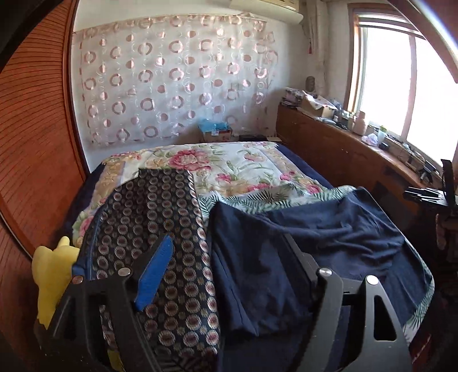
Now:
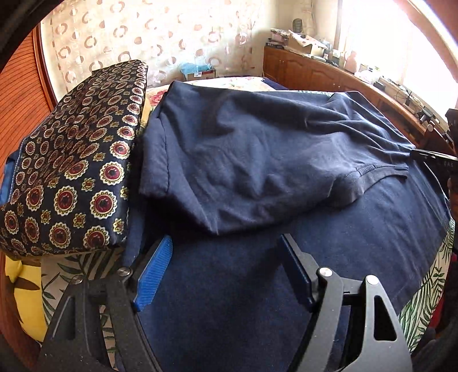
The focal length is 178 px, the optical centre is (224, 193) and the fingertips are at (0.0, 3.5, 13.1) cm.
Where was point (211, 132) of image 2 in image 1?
[255, 271]
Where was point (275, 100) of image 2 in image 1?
[297, 234]
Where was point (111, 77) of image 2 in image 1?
[166, 195]
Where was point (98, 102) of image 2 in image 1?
[165, 234]
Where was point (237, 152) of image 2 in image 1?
[270, 286]
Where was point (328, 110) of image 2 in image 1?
[335, 230]
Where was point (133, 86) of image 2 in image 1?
[196, 227]
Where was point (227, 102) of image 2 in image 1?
[265, 241]
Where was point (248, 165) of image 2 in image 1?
[276, 294]
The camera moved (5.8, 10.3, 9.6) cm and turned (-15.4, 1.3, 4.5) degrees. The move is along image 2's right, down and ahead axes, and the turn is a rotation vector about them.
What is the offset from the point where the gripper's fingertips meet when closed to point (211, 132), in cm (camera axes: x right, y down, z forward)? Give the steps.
Same point in image 1: (255, 271)
Lens distortion: too large to triangulate
Depth by eye ≈ 17.2 cm
Right of the camera ≈ -1.3 cm
Down from the camera ≈ -6.2 cm
Offset = (right, down, depth) − fingertips = (-1.3, -6.2, 17.2) − (0.0, 3.5, 13.1) = (-1.3, -9.7, 4.1) cm
Would the fingertips close on that exact spot? no
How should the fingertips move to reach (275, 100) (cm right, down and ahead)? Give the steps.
Same point in image 1: (297, 234)
Lens distortion: too large to triangulate
Depth by eye ≈ 20.0 cm
Right of the camera ≈ 6.5 cm
Down from the camera ≈ -12.0 cm
Offset = (right, down, depth) − fingertips = (6.5, -12.0, 20.0) − (0.0, 3.5, 13.1) = (6.5, -15.5, 6.9) cm
Would the fingertips close on that exact spot? no
